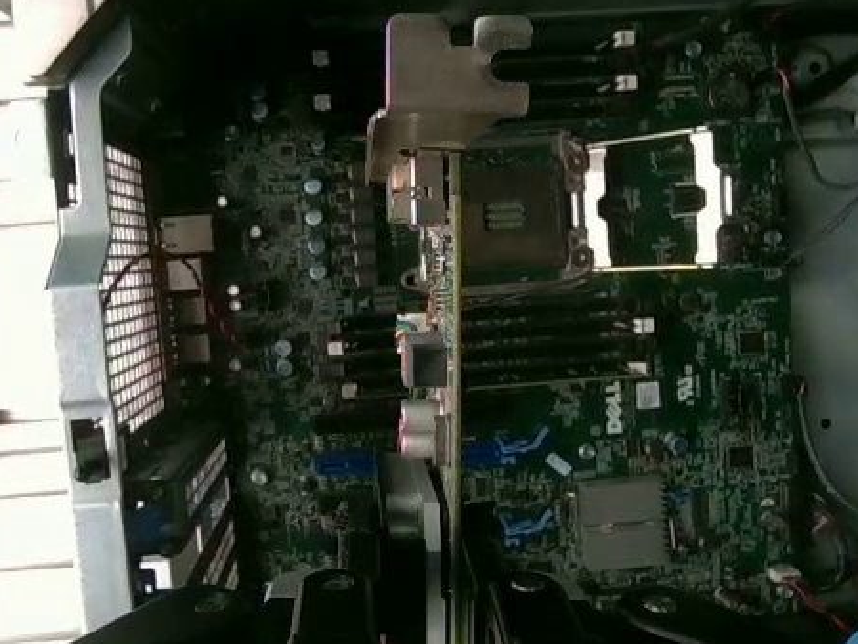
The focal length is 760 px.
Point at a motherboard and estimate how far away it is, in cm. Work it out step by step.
Position in the image: (622, 245)
Edge pixels: (213, 374), (787, 319)
Size in pixels = √((787 - 213)² + (374 - 319)²) = 577 px
Real size ≈ 28.9 cm
Depth = focal length × real size / size in pixels = 760 × 28.9 / 577 = 38.1 cm
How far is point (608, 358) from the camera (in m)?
0.37
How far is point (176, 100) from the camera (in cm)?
35.0
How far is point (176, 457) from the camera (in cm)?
29.4
